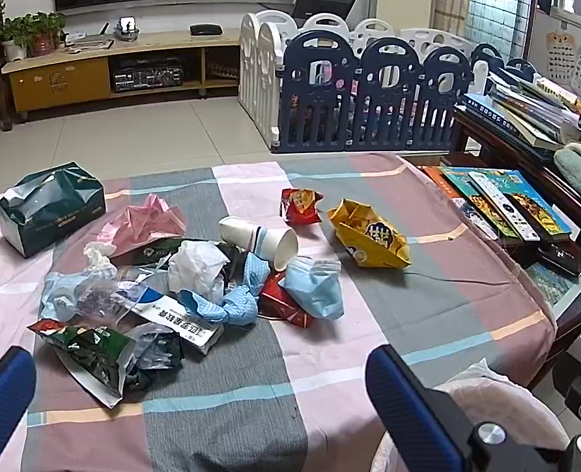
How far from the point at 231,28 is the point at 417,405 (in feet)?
9.717

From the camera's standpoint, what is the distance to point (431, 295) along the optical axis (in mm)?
542

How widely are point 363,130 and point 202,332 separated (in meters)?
1.759

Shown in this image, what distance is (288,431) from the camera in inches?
14.20

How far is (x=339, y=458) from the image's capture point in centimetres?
38.1

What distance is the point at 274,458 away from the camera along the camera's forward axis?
1.132 feet

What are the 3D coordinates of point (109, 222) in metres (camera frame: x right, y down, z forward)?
(-0.258, -0.019, 0.533)

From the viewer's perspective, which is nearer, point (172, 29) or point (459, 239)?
point (459, 239)

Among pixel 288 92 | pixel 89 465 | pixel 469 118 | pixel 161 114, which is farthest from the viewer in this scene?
pixel 161 114

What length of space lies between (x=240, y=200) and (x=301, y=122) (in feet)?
4.215

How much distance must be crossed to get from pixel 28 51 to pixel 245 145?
1525mm

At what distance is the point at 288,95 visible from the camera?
1.751m

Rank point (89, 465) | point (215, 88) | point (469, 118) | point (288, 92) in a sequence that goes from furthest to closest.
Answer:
point (215, 88)
point (288, 92)
point (469, 118)
point (89, 465)

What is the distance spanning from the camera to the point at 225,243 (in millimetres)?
514

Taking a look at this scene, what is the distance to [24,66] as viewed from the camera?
1814 millimetres

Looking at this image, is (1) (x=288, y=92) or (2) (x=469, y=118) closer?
(2) (x=469, y=118)

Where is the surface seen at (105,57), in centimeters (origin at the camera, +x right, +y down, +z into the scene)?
(-104.5, -107.4, 201.1)

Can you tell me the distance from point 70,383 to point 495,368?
0.515 meters

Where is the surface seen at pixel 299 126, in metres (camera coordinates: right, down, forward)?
(0.054, -0.519, 1.870)

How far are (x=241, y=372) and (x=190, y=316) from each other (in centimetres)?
8.6

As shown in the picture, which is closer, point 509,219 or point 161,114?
point 509,219

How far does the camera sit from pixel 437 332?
489 mm

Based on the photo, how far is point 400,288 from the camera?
0.547 meters
